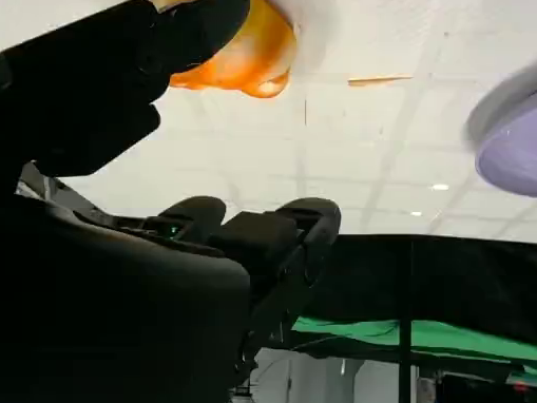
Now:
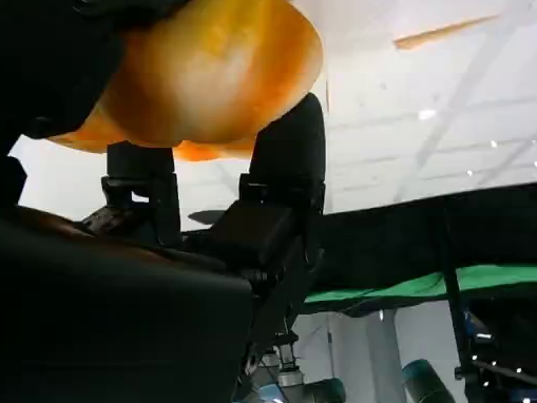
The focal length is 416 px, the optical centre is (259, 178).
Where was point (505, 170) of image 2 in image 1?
[450, 218]
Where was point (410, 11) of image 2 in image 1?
[357, 62]
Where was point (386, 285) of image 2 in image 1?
[347, 321]
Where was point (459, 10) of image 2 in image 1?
[387, 68]
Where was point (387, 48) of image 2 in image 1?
[344, 84]
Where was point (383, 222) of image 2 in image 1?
[355, 264]
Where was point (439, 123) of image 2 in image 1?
[387, 156]
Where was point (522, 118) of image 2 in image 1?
[449, 166]
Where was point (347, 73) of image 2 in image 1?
[319, 97]
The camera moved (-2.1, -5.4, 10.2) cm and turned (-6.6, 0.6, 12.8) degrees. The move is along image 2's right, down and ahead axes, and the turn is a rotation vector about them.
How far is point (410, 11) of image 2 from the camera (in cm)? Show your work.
Same point in image 1: (357, 62)
Lens distortion: small
Corrected for the turn = (357, 62) rotated by (6.6, -0.6, -12.8) degrees = (322, -10)
Disparity in x = 322 - 410 = -88 px
Pixels from centre = 322 - 259 = 63 px
Depth = (focal length * move right - pixels from centre * move ahead) / disparity = (416 * (-2.1) - 63 * 10.2) / (-88) = (-873.6 - 642.6) / (-88) = -1516.2 / (-88) = 17.2 cm
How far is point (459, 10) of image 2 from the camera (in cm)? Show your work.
Same point in image 1: (387, 68)
Lens distortion: small
Corrected for the turn = (387, 68) rotated by (6.6, -0.6, -12.8) degrees = (354, -11)
Disparity in x = 354 - 459 = -105 px
Pixels from centre = 354 - 259 = 95 px
Depth = (focal length * move right - pixels from centre * move ahead) / disparity = (416 * (-2.1) - 95 * 10.2) / (-105) = (-873.6 - 969) / (-105) = -1842.6 / (-105) = 17.5 cm
